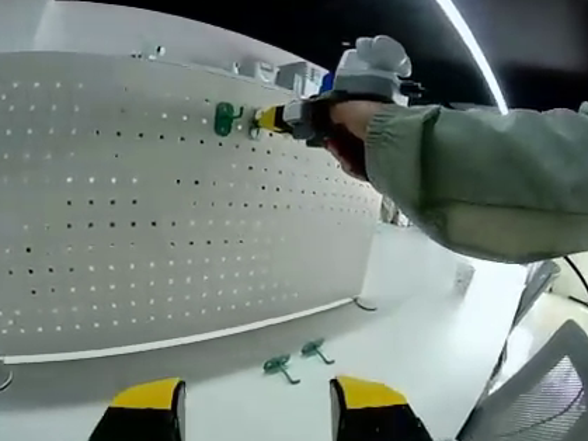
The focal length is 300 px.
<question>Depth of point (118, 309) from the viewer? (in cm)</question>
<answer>about 30.8 cm</answer>
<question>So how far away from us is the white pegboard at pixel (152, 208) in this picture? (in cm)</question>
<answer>about 31.7 cm</answer>
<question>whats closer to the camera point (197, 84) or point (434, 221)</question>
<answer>point (434, 221)</answer>
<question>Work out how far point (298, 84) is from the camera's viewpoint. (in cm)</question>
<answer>about 280.2 cm</answer>
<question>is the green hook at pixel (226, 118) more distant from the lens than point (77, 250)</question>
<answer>yes</answer>
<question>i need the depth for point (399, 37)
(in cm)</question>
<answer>about 279.6 cm</answer>
